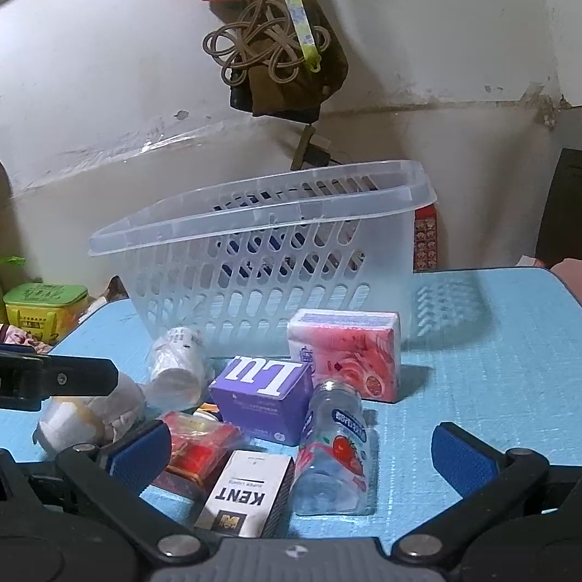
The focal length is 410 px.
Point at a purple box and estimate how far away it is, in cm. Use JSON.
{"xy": [263, 398], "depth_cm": 22.1}
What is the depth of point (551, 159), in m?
1.046
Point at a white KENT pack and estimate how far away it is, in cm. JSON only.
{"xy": [247, 494], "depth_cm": 18.6}
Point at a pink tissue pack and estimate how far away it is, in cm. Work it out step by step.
Location: (345, 354)
Edges: (290, 353), (400, 357)
Span in pixels = √((400 − 290)² + (357 − 353)²) = 110 px
Actual span ≈ 7.1 cm
Depth = focal length × actual span / span in pixels = 410 × 7.1 / 110 = 26.5 cm
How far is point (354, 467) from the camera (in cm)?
18.3
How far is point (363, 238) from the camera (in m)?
0.247
